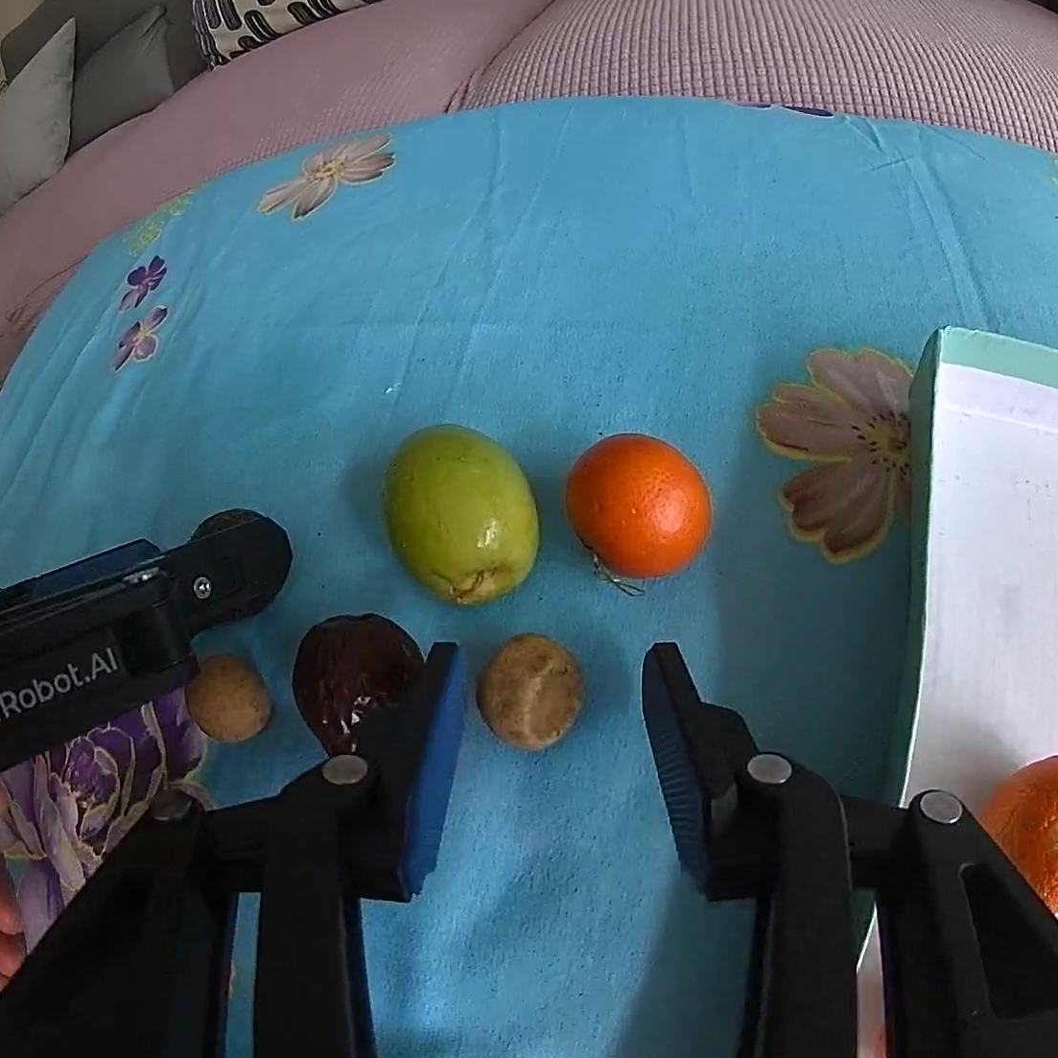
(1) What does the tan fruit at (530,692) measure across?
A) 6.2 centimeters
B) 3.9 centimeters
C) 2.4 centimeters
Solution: C
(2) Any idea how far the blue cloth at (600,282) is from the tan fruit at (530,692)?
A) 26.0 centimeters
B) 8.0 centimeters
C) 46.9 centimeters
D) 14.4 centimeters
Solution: D
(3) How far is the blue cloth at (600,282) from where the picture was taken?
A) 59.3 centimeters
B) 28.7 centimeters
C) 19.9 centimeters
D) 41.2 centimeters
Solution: C
